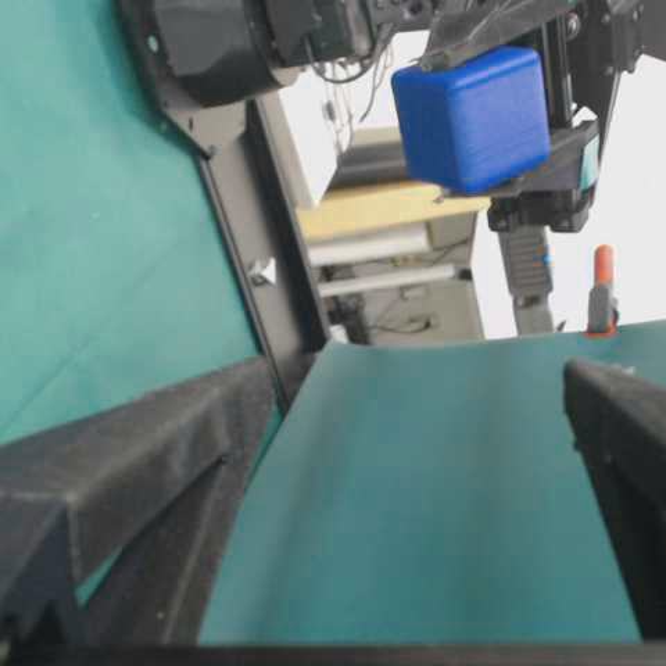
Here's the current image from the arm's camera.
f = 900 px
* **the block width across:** 52 mm
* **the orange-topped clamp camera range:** 918 mm
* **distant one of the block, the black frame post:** the black frame post
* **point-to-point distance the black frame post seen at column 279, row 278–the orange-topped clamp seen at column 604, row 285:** 325 mm
